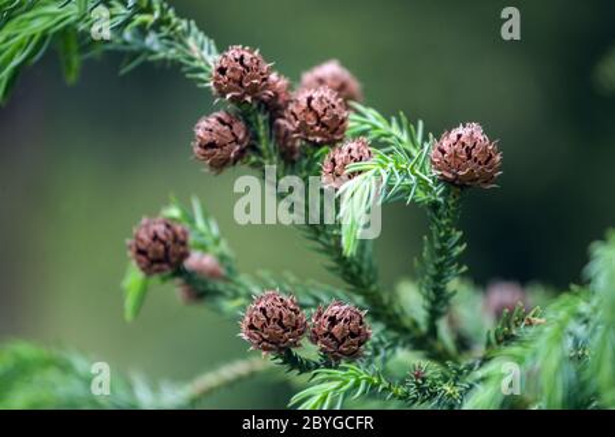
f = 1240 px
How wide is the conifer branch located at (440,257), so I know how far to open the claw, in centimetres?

It measures about 1.0 cm.

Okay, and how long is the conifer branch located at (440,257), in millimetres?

around 40 mm

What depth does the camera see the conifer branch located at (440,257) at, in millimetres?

It's 333 mm away.

